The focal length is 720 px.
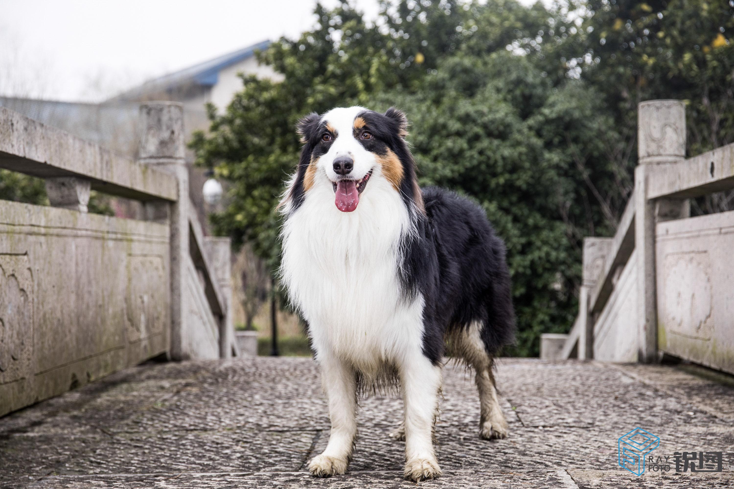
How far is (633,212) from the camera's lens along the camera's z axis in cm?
699

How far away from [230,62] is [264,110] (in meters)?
16.8

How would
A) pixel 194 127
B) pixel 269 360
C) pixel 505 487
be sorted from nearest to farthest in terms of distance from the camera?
pixel 505 487, pixel 269 360, pixel 194 127

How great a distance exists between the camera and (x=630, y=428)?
4.04 meters

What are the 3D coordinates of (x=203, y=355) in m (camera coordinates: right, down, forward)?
(-1.89, 1.29, 8.37)

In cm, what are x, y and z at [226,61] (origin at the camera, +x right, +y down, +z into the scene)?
(-594, -773, 3061)

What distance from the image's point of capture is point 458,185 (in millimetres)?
12102

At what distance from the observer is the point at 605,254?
9180 millimetres

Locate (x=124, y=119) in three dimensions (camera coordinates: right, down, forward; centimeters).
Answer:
(-851, -438, 2539)

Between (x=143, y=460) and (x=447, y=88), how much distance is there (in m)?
10.7

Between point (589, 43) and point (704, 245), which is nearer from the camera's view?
point (704, 245)

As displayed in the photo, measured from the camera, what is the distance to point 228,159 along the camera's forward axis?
1573 centimetres

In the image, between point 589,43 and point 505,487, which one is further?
point 589,43

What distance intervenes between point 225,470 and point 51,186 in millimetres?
2668

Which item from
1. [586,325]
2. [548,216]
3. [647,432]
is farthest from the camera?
[548,216]

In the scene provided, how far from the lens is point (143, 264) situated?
6.29 meters

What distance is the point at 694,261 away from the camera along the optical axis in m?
5.62

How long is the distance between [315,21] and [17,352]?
12.7 metres

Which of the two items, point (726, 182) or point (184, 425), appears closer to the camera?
point (184, 425)

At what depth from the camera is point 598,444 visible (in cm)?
369

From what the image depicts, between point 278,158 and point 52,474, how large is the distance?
36.0 feet

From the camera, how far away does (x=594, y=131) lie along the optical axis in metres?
12.8

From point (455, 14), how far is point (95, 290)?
39.7 ft
